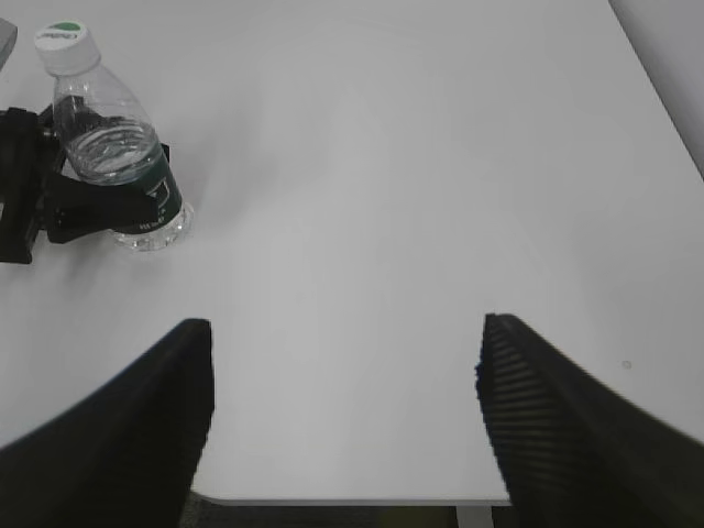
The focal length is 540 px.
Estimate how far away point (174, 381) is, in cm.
9.6
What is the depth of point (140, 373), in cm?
9.2
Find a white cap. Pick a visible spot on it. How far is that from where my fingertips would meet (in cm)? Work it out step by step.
Where the fingertips would meet: pixel (349, 357), depth: about 12.1 cm
White cap: pixel (64, 44), depth: about 31.1 cm
Ahead = object depth - fingertip depth = 31.1 - 12.1 = 19.0 cm
Right of the fingertips: about -16.5 cm
Down from the fingertips: about -14.0 cm
Straight-line distance = sqrt(ahead^2 + right^2 + down^2) = sqrt(19.0^2 + (-16.5)^2 + (-14.0)^2) = 28.8 cm
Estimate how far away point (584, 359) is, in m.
0.37
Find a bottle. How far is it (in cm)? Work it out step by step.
Location: (106, 132)
Edge pixels: (51, 24), (162, 246)
Apparent span = sqrt((162 - 51)^2 + (246 - 24)^2) = 248 px
Real span: about 17.1 cm
Depth = focal length * real span / apparent span = 540 * 17.1 / 248 = 37.2 cm
